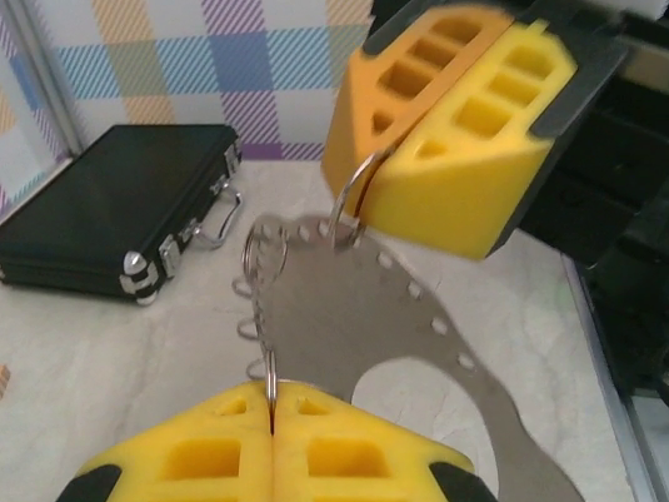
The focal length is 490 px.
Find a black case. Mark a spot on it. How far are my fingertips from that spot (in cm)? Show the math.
Where the fingertips would meet: at (272, 413), depth ≈ 9.3 cm
Black case: at (114, 213), depth ≈ 54.4 cm
Forward = object depth − fingertip depth = 54.4 − 9.3 = 45.1 cm
Right of the fingertips ≈ -17.1 cm
Down from the fingertips ≈ -5.0 cm
Distance = √(forward² + right² + down²) = √(45.1² + (-17.1)² + (-5.0)²) = 48.5 cm
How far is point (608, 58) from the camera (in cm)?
11.4
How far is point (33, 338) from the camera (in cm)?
49.6
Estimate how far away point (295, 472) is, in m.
0.062
